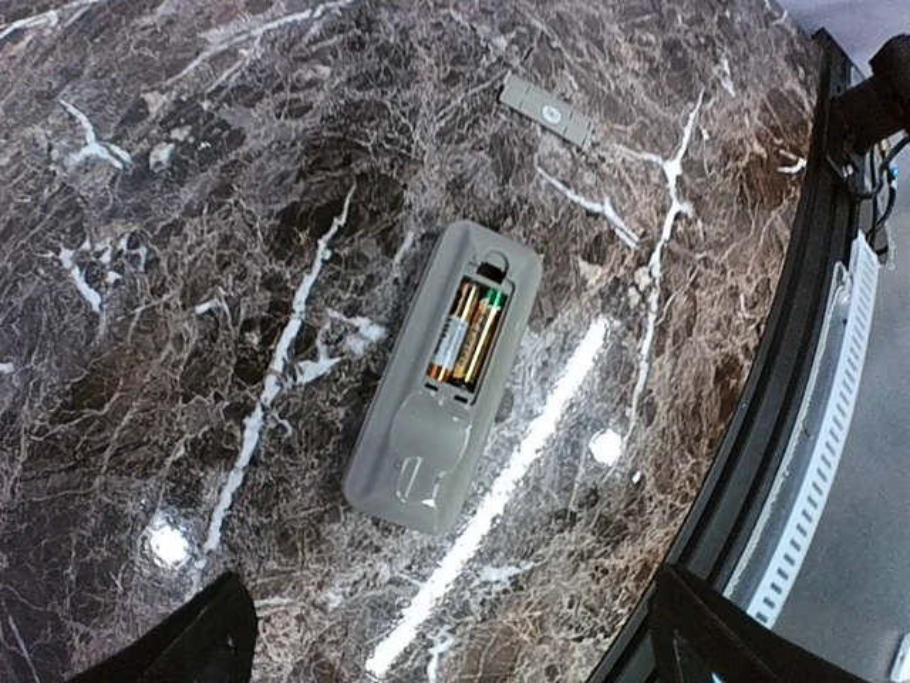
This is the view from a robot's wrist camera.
how far till the fingertips are even with the remote at column 431, row 430
Report lengths in cm.
About 9.4 cm
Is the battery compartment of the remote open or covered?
Open, with no cover on.
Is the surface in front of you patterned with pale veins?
Yes, it is.
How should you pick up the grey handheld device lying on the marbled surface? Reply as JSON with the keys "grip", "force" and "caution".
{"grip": "close the fingers across its narrow sides, near the middle", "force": "gentle but firm", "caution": "keep it level so nothing loose falls out"}
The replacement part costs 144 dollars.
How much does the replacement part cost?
The replacement part costs 144 dollars.
